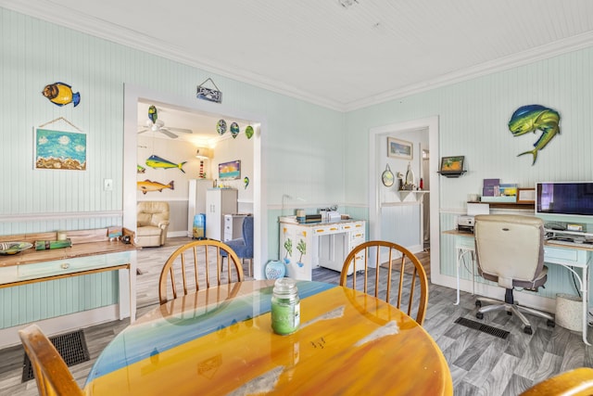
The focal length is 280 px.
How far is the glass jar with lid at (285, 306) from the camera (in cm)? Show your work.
Opposite edges: (285, 277), (285, 335)
Physical size ≈ 20.9 cm
Apparent size = 335 - 277 = 58 px
Distance = focal length * physical size / apparent size = 280 * 20.9 / 58 = 100.9 cm
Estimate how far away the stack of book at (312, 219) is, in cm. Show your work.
Opposite edges: (299, 219), (321, 218)
Physical size ≈ 31.6 cm
Apparent size = sqrt((321 - 299)^2 + (219 - 218)^2) = 22 px
Distance = focal length * physical size / apparent size = 280 * 31.6 / 22 = 402.2 cm
